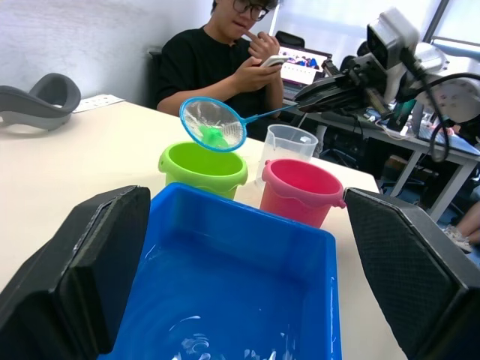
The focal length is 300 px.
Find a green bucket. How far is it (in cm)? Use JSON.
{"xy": [222, 165], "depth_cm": 46.0}
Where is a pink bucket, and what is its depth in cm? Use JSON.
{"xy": [301, 193], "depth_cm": 37.6}
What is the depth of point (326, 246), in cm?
30.5
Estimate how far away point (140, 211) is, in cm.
8.9
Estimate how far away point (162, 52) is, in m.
1.12
